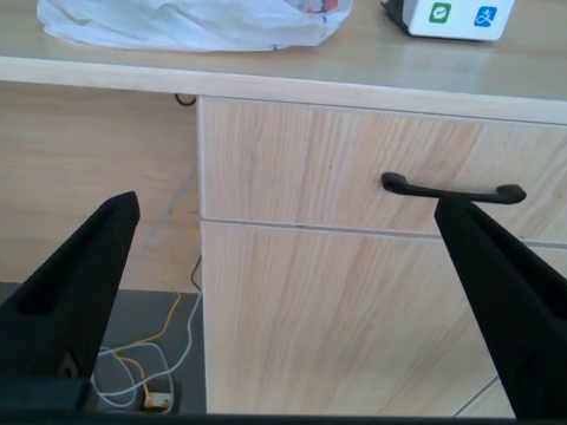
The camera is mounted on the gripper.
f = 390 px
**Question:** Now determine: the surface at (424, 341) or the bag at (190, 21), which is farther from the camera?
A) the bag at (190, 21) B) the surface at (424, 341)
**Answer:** B)

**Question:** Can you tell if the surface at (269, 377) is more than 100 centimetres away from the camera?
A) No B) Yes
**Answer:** A)

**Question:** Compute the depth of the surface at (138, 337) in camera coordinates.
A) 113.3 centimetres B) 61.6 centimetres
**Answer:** A)

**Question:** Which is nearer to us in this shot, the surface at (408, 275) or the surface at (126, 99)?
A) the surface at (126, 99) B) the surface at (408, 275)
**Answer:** B)

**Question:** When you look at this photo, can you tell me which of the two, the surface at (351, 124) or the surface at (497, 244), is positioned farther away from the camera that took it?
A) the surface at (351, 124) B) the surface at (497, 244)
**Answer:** A)

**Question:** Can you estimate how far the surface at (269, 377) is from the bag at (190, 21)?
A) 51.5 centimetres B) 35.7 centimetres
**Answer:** A)

